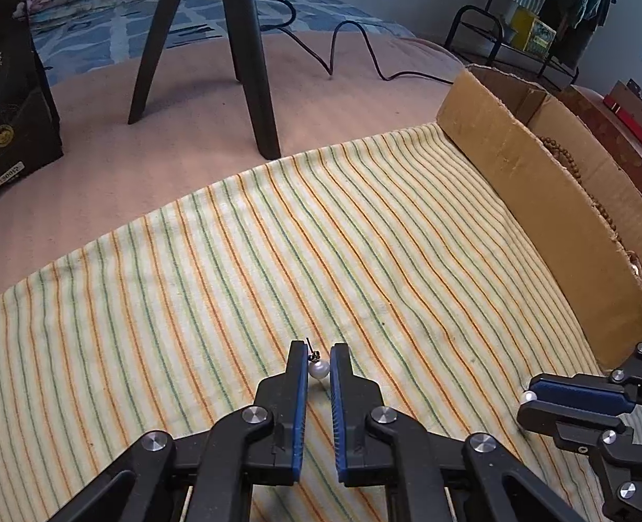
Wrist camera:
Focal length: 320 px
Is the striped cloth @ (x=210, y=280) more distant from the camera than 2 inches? yes
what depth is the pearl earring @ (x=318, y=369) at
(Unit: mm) about 122 millimeters
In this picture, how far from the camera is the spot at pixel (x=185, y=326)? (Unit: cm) about 12.8 centimeters
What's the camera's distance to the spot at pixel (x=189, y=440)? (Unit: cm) about 7.1 centimeters
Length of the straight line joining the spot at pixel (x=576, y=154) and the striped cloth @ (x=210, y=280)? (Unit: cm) about 37.6 centimeters
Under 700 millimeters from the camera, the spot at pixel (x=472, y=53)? no
